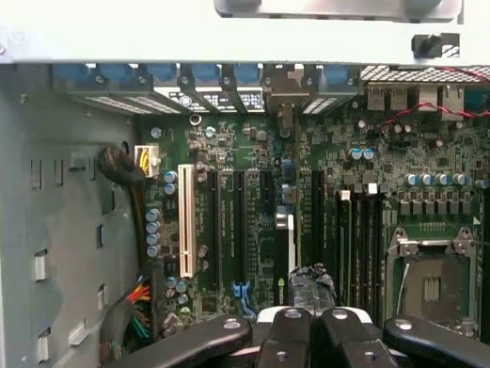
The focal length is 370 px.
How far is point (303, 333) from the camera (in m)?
0.099
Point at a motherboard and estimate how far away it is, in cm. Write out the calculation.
Pixel: (354, 191)
Opposite edges: (146, 210), (485, 208)
Apparent size = √((485 - 146)² + (210 - 208)²) = 339 px
True size ≈ 27.4 cm
Depth = focal length × true size / apparent size = 370 × 27.4 / 339 = 29.9 cm
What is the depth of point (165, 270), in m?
0.287
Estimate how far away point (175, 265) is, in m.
0.288
